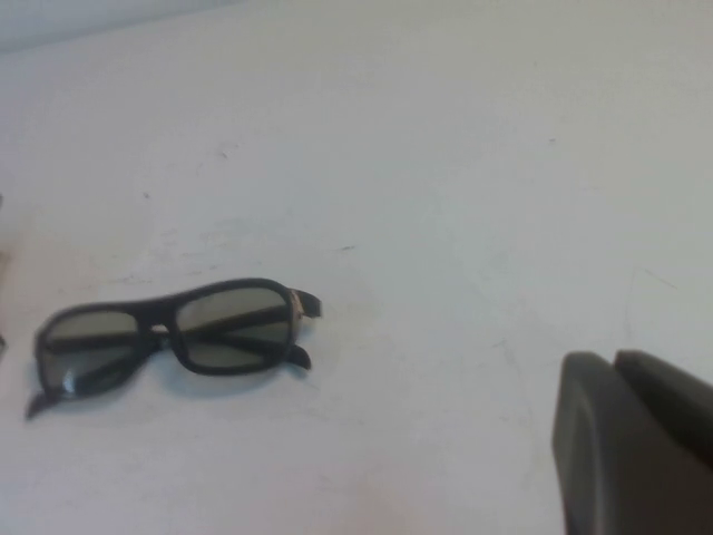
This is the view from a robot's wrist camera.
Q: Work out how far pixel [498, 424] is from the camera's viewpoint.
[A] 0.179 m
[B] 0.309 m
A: [B]
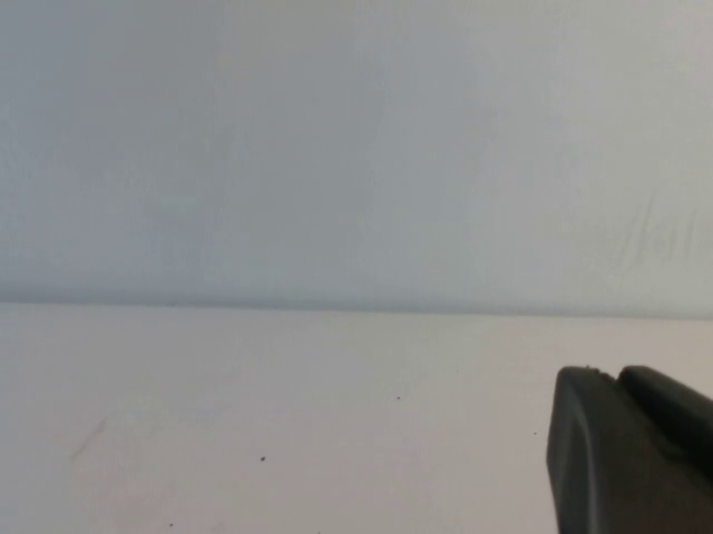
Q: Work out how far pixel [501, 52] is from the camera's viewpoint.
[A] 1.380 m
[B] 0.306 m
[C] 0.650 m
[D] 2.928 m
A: [C]
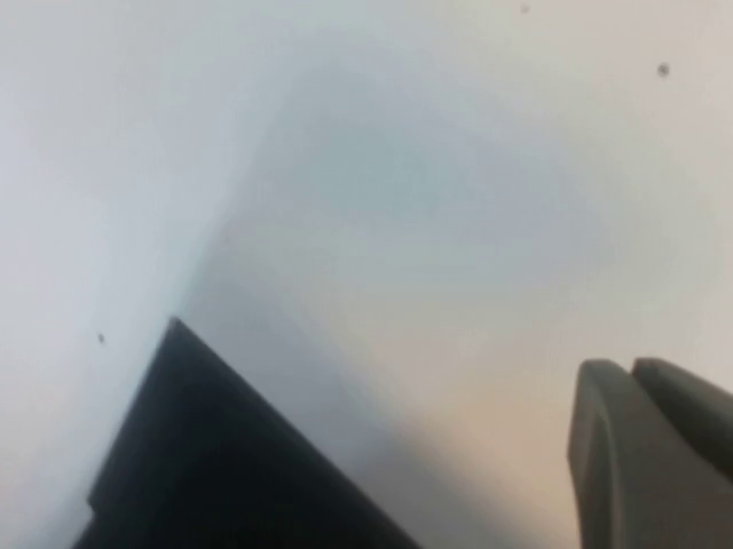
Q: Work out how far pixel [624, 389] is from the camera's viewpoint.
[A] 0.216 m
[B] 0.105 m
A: [B]
